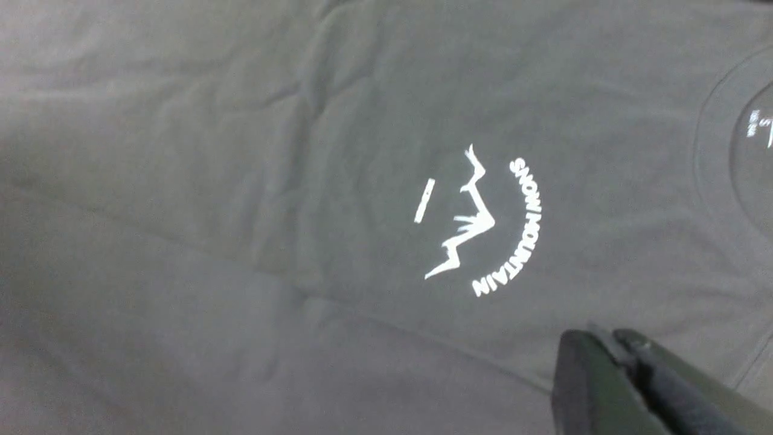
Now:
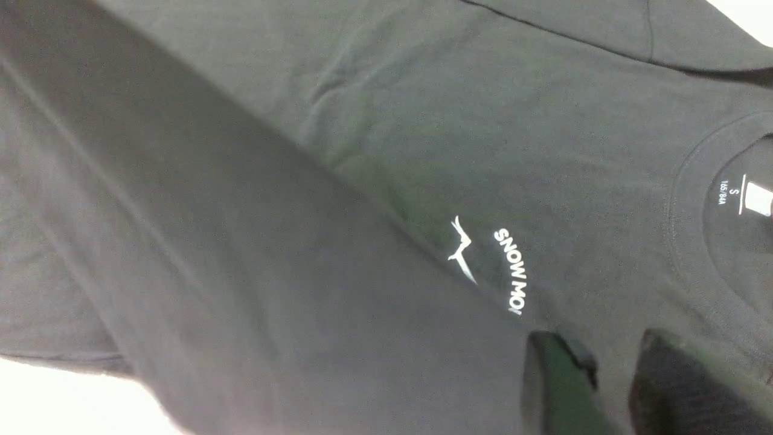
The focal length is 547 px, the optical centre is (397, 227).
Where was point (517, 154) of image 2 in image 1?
[537, 79]
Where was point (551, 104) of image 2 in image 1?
[576, 25]
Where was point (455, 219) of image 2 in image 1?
[469, 147]
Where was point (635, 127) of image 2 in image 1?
[664, 52]
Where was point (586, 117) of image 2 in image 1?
[613, 39]
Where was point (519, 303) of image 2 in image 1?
[532, 236]
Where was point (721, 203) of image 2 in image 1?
[750, 135]
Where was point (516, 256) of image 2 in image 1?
[531, 188]
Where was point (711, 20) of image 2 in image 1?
out of view
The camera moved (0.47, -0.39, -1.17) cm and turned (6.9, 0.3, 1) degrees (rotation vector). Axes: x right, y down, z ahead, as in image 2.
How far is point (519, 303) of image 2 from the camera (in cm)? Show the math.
Same point in image 1: (532, 236)
Lens distortion: small
With the camera's turn undone = (532, 236) rotated by (-6.9, -0.3, -1) degrees = (531, 300)
Shift in x = 531 - 519 = 12 px
Pixels from centre = 531 - 397 = 134 px
Depth = (focal length × move right - pixels from centre × move ahead) / shift = (547 × 0.47 - 134 × (-1.17)) / 12 = (257.09 - (-156.78)) / 12 = 413.87 / 12 = 34.5 cm
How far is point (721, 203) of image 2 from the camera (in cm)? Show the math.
Same point in image 1: (750, 135)
Lens distortion: small
With the camera's turn undone = (750, 135) rotated by (-6.9, -0.3, -1) degrees = (740, 196)
Shift in x = 740 - 721 = 19 px
Pixels from centre = 740 - 397 = 343 px
Depth = (focal length × move right - pixels from centre × move ahead) / shift = (547 × 0.47 - 343 × (-1.17)) / 19 = (257.09 - (-401.31)) / 19 = 658.4 / 19 = 34.7 cm
